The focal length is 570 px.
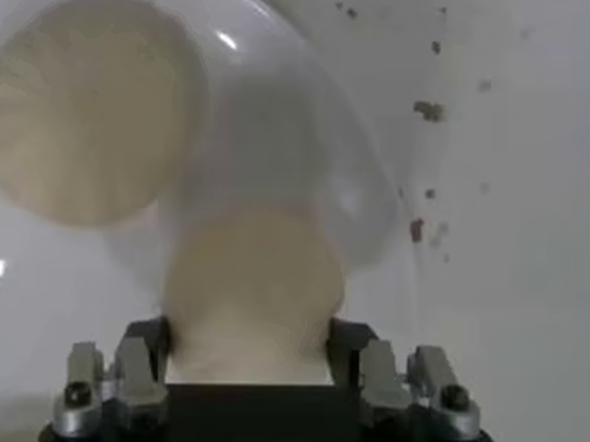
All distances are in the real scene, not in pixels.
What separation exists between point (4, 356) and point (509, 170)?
0.247 metres

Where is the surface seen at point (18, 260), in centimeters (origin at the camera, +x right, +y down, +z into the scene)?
(-11.5, 1.7, 22.4)

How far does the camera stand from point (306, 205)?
25.2 cm

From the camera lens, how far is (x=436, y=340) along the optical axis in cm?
29.1

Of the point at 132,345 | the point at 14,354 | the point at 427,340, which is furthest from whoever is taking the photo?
the point at 427,340

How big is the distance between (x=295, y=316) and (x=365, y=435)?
8.2 centimetres

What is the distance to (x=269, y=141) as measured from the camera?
0.794 feet

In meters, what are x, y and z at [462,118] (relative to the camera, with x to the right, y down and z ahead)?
(0.078, -0.049, 0.280)

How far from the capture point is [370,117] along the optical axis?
0.266 m

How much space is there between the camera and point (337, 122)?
241mm

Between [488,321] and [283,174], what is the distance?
0.432 ft

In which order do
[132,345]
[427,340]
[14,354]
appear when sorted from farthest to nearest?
[427,340], [14,354], [132,345]

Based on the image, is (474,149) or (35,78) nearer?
(35,78)

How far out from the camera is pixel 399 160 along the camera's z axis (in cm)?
27.4

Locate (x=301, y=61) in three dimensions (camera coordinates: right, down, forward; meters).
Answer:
(0.002, -0.064, 0.229)

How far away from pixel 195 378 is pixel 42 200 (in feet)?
0.297

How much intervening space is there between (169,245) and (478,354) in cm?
16.4

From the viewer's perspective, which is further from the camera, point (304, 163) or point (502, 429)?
point (502, 429)

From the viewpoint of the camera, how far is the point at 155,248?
241 millimetres

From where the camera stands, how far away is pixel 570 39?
28.8 cm

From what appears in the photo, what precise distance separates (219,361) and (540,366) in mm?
177

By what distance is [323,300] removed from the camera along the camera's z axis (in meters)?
0.233

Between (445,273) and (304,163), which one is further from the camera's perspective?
(445,273)
